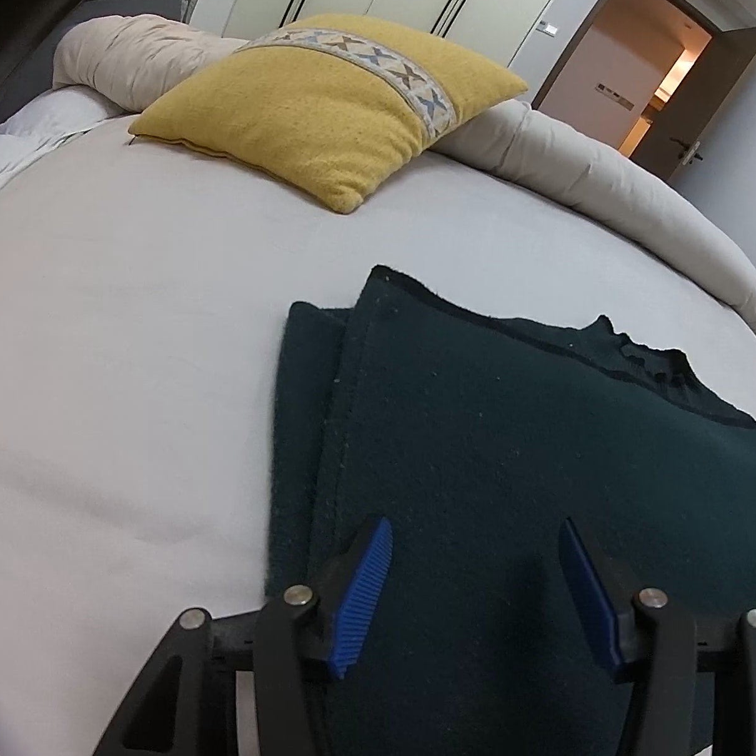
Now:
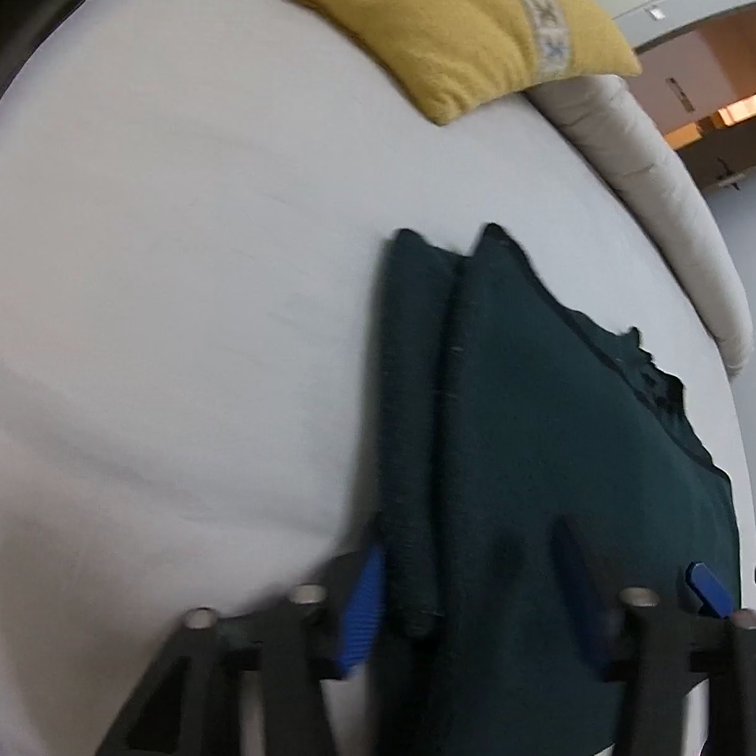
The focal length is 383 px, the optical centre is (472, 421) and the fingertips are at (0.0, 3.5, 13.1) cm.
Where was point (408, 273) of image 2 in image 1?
[293, 335]
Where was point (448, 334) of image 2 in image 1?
[337, 371]
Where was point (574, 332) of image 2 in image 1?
[503, 334]
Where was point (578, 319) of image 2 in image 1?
[510, 323]
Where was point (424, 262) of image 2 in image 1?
[312, 322]
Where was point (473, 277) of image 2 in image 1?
[355, 316]
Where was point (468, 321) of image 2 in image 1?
[349, 354]
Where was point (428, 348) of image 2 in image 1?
[316, 387]
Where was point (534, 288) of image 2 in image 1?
[436, 307]
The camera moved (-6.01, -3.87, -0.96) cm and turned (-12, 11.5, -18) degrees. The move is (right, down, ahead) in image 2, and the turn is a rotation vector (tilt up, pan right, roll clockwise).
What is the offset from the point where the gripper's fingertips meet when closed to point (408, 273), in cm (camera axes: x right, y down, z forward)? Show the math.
Match in image 1: (293, 335)
Lens distortion: too large to triangulate
Depth by eye ≈ 13.9 cm
Right of the camera ≈ -2.5 cm
Down from the camera ≈ -5.7 cm
Offset = (right, down, depth) - fingertips = (-2.5, -5.7, 13.9) - (0.0, 3.5, 13.1) = (-2.5, -9.2, 0.8) cm
Between the fingers? no
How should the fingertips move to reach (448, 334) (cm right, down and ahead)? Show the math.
Match in image 1: (337, 371)
Lens distortion: small
Corrected for the turn = (337, 371) rotated by (12, -11.5, 18) degrees = (272, 217)
Parallax in x = 272 - 448 = -176 px
Pixels from centre = 272 - 472 = -200 px
Depth = (focal length × move right - pixels from centre × move ahead) / parallax = (383 × (-6.01) - (-200) × (-0.96)) / (-176) = (-2301.83 - 192) / (-176) = -2493.83 / (-176) = 14.2 cm
Right of the camera = (x - centre x) × depth / focal length = (448 - 472) × 14.2 / 383 = -0.9 cm
Down from the camera = (y - centre y) × depth / focal length = (334 - 421) × 14.2 / 383 = -3.2 cm
Offset = (right, down, depth) - fingertips = (-0.9, -3.2, 14.2) - (0.0, 3.5, 13.1) = (-0.9, -6.7, 1.1) cm
Between the fingers? no
